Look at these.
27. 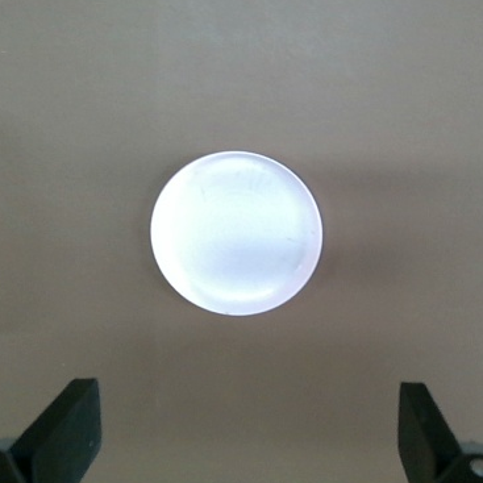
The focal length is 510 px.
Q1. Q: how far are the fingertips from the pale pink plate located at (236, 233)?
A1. Approx. 40.8 cm.

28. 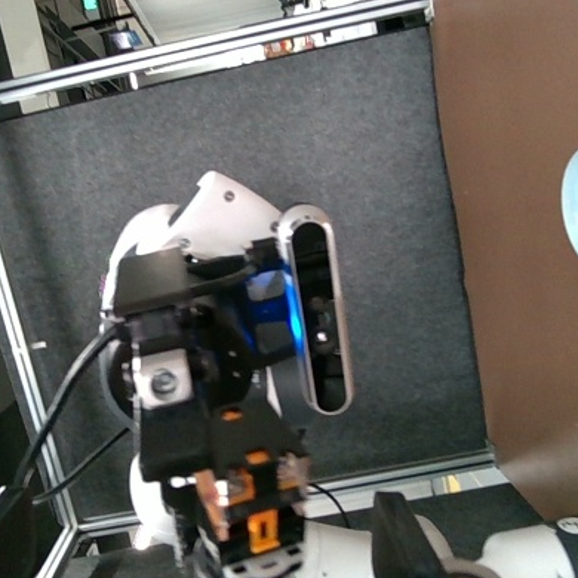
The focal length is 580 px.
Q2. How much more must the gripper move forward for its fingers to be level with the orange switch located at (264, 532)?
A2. Approx. 1.2 cm.

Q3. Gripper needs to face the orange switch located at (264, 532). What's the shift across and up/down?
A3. 1.6 cm to the right, 1.6 cm down.

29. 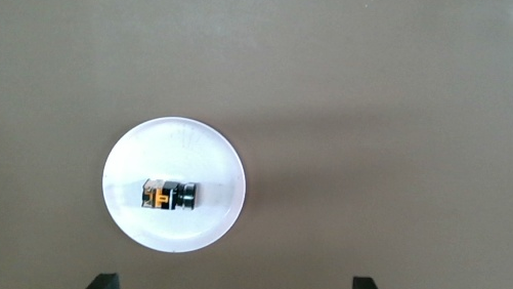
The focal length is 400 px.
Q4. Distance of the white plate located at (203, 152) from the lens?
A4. Approx. 52.8 cm.

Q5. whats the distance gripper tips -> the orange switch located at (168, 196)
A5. Approx. 35.6 cm.

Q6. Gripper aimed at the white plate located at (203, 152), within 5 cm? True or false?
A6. False.

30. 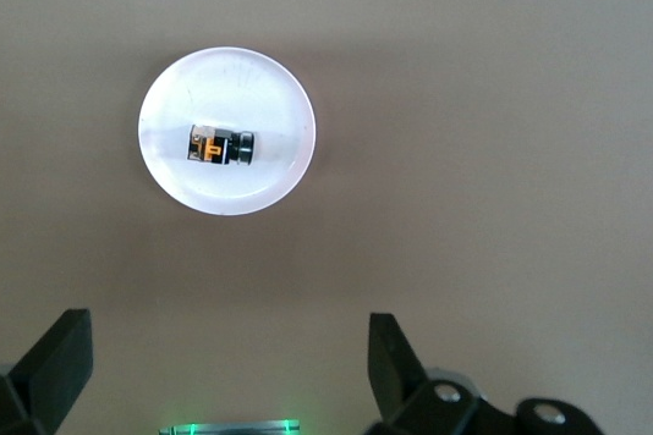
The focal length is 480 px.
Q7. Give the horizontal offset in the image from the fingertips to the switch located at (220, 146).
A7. 3.2 cm to the left.

